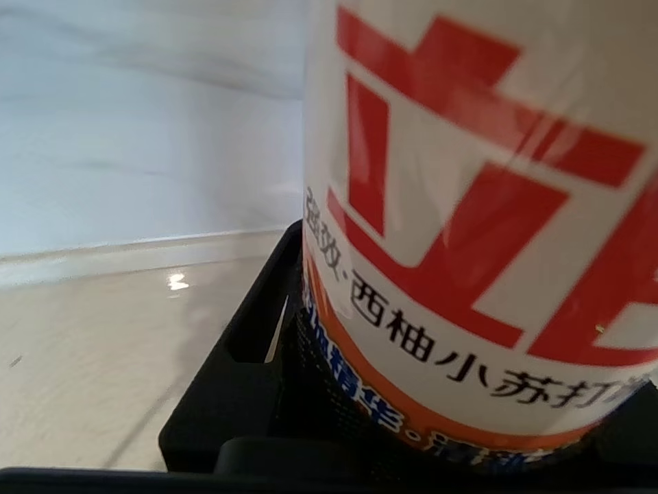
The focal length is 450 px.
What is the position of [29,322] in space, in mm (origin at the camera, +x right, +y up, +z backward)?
(-346, -88, -540)

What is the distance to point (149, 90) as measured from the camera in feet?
1.422

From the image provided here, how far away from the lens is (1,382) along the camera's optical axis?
49.3 centimetres

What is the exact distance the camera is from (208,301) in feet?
1.978

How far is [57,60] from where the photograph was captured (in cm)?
39.1

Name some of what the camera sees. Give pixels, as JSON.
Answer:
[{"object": "bottle", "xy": [542, 205]}]

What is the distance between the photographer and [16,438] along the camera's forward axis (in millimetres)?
463

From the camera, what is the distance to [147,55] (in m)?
0.408

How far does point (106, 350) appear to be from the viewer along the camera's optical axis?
1.761 ft

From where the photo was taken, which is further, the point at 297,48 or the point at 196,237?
the point at 196,237

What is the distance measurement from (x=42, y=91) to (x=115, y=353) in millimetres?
290

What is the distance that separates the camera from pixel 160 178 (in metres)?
0.515

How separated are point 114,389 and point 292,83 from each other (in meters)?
0.386

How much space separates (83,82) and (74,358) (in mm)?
303

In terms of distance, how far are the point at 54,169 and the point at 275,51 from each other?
0.828 feet

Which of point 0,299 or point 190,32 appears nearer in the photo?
point 190,32

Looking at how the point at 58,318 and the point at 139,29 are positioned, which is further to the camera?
the point at 58,318

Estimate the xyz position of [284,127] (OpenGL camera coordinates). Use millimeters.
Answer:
(-48, 134, -507)
